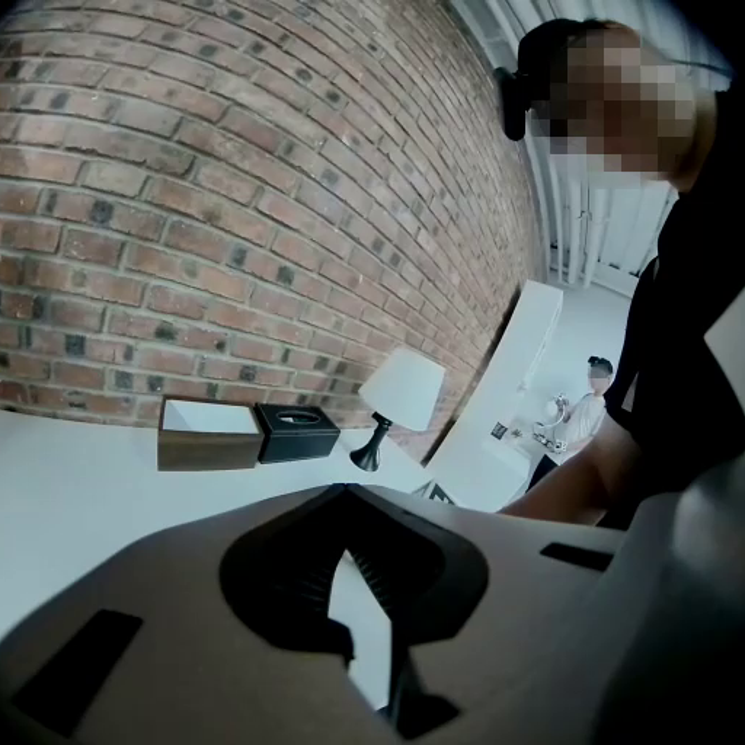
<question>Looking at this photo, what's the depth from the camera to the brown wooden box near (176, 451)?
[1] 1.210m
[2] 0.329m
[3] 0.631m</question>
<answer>2</answer>
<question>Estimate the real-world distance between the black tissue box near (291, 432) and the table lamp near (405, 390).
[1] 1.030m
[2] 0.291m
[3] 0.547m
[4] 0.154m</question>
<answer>2</answer>
